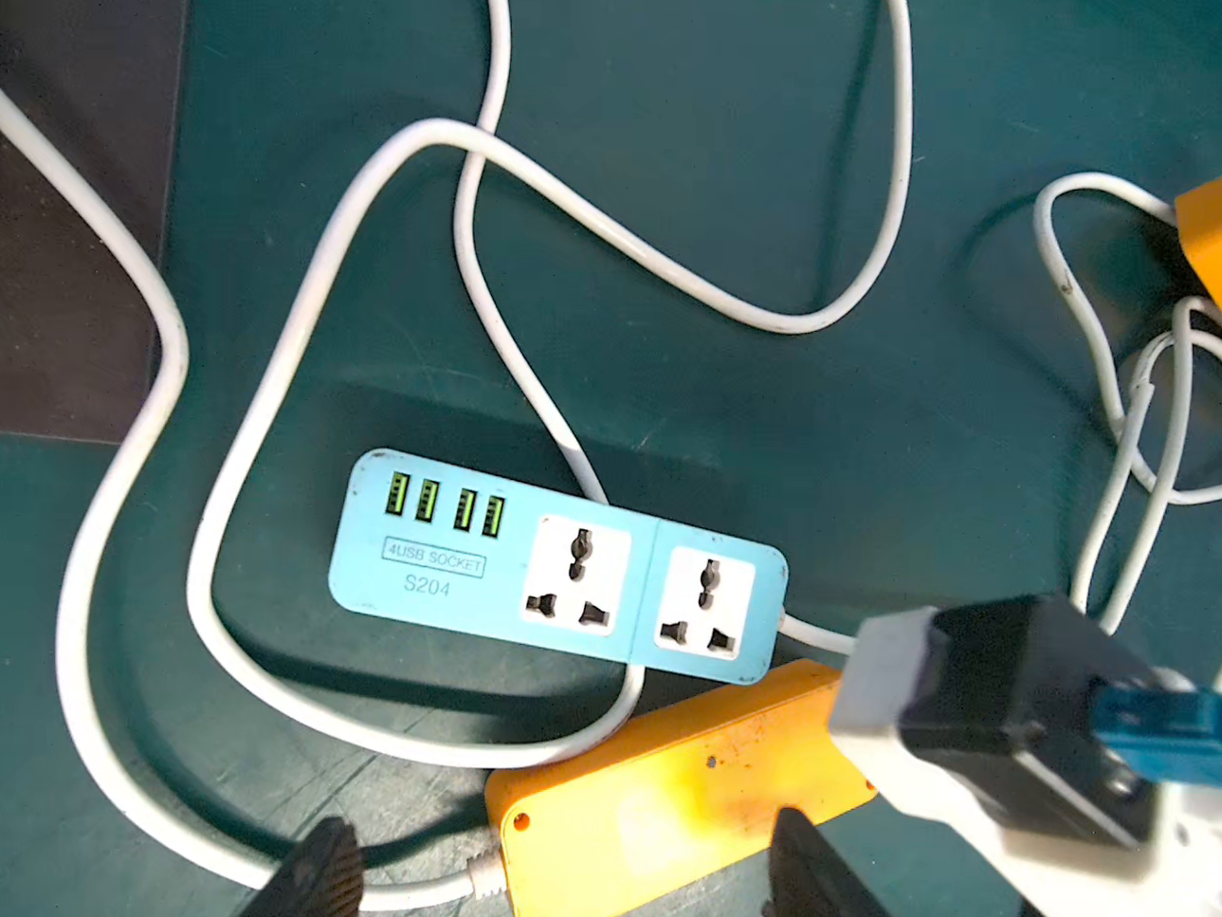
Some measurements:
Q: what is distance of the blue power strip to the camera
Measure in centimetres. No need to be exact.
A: 20 cm
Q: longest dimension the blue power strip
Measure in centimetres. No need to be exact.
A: 15 cm
